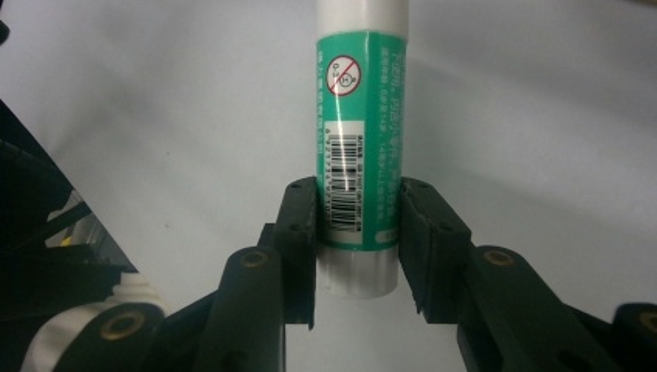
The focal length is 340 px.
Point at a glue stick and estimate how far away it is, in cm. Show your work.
Position in the image: (361, 25)
Opposite edges: (319, 147), (401, 149)
Size in the image = sqrt((401 - 319)**2 + (149 - 147)**2) = 82 px
True size ~ 2.1 cm
Depth = focal length * true size / size in the image = 340 * 2.1 / 82 = 8.7 cm
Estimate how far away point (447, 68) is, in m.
0.121
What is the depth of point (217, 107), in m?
0.177
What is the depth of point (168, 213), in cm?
19.3
